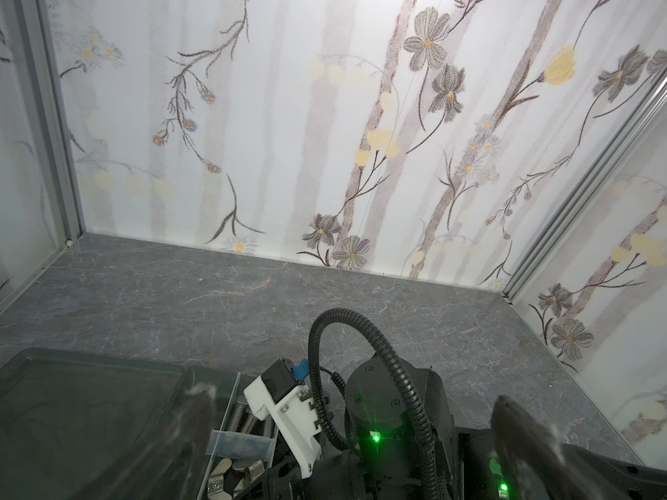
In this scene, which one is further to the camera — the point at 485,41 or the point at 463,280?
the point at 463,280

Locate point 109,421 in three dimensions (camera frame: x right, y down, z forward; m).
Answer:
(-0.270, 0.194, 0.359)

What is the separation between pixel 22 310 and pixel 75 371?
14.0 cm

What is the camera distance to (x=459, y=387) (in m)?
0.544

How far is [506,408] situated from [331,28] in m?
0.593

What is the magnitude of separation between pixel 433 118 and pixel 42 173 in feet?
2.465

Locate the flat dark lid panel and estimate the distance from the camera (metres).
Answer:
[51,411], 0.353 metres

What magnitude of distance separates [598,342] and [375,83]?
82.7 centimetres

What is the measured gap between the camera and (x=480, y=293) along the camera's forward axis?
2.798ft

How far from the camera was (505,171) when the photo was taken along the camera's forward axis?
2.346ft

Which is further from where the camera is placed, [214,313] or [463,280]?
[463,280]

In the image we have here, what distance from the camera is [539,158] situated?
70.9 cm

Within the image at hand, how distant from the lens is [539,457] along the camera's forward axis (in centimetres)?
6.7

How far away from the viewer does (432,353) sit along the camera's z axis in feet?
1.947

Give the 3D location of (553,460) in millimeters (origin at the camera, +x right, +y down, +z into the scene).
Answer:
(52, 47, 63)

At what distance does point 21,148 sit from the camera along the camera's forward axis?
0.470 metres

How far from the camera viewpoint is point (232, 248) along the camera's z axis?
0.696 meters

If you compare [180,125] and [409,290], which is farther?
[409,290]
